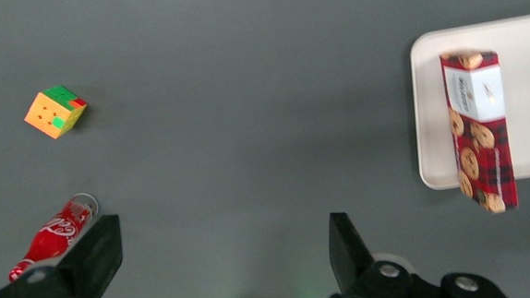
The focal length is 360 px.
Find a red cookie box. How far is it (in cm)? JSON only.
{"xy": [472, 78], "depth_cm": 48.9}
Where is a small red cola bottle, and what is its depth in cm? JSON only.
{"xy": [52, 242], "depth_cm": 51.2}
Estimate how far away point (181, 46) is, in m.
0.576
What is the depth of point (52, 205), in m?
0.650
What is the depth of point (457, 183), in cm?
61.1
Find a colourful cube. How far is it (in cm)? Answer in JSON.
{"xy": [55, 109], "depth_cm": 54.9}
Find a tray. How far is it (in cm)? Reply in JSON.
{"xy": [515, 37], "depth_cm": 55.3}
